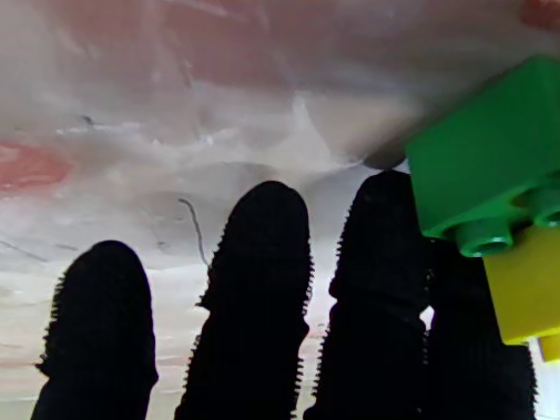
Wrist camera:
point (489,80) depth from viewpoint ... 98 mm
point (477,127) depth from viewpoint ... 98 mm
point (201,264) depth from viewpoint ... 180 mm
point (99,331) depth from viewpoint ... 113 mm
point (134,40) depth from viewpoint ... 87 mm
point (506,22) depth from viewpoint ... 86 mm
depth at point (478,127) ... 98 mm
range point (134,40) to point (477,127) ... 55 mm
